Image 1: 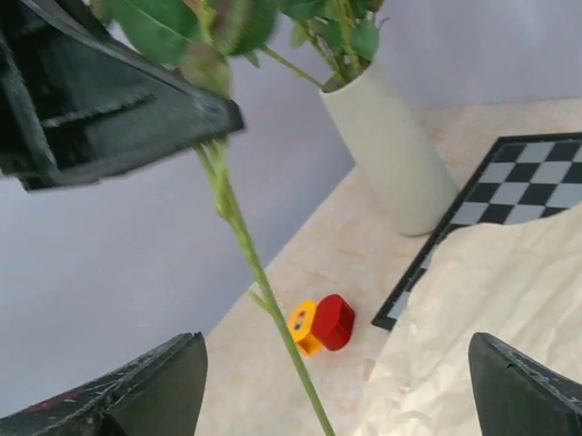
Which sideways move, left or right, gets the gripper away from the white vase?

left

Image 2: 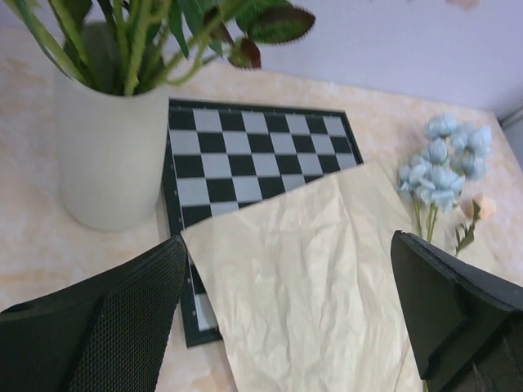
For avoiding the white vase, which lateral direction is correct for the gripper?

right

